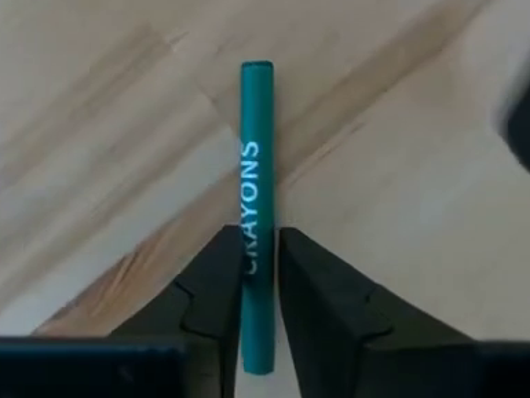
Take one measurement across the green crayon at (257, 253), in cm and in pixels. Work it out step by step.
Real size ≈ 7.5 cm
Endpoints: (257, 61), (257, 375)
Size in the image = 375 − 61 = 314 px
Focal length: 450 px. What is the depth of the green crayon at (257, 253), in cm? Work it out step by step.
Distance = focal length × real size ÷ size in the image = 450 × 7.5 ÷ 314 = 10.7 cm
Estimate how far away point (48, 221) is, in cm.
10.4
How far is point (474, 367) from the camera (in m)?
0.037
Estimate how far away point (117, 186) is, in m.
0.106
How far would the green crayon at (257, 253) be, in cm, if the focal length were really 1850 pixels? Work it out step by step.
Distance = focal length × real size ÷ size in the image = 1850 × 7.5 ÷ 314 = 44.2 cm
